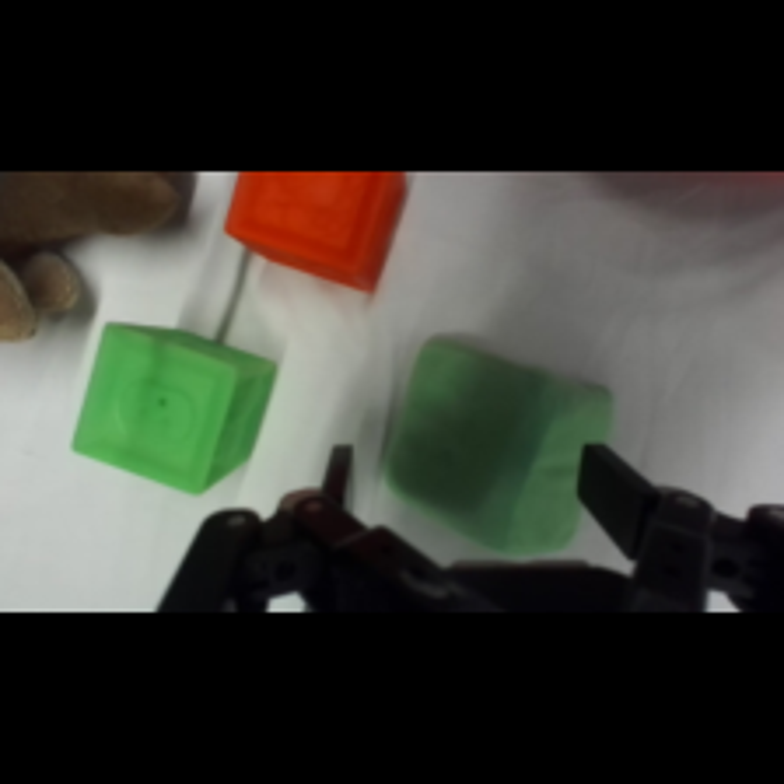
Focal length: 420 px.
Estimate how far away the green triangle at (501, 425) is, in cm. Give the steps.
True size: about 7.6 cm
Edges: (464, 533), (523, 364)
Size in pixels = sqrt((523 - 464)^2 + (533 - 364)^2) = 179 px
Distance from the camera = focal length * true size / size in pixels = 420 * 7.6 / 179 = 17.8 cm
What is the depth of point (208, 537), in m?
0.096
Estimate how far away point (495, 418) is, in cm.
17.6
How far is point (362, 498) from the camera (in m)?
0.224
